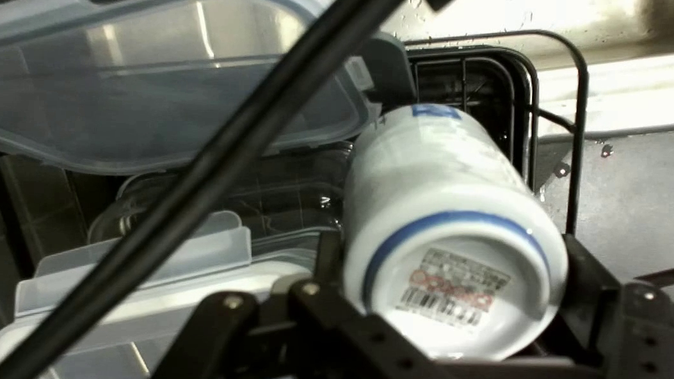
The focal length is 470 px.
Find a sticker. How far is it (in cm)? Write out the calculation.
Location: (454, 287)
Endpoints: (410, 275), (491, 304)
Size in the image = √((491 - 410)² + (304 - 275)²) = 86 px
Actual size ≈ 2.7 cm
Depth = focal length × actual size / size in the image = 470 × 2.7 / 86 = 14.8 cm
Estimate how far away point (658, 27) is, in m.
0.369
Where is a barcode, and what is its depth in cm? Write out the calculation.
Location: (434, 306)
Endpoints: (403, 295), (478, 321)
Size in the image = √((478 - 403)² + (321 - 295)²) = 79 px
Actual size ≈ 2.6 cm
Depth = focal length × actual size / size in the image = 470 × 2.6 / 79 = 15.5 cm
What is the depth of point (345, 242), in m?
0.149
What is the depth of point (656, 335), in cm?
9.7
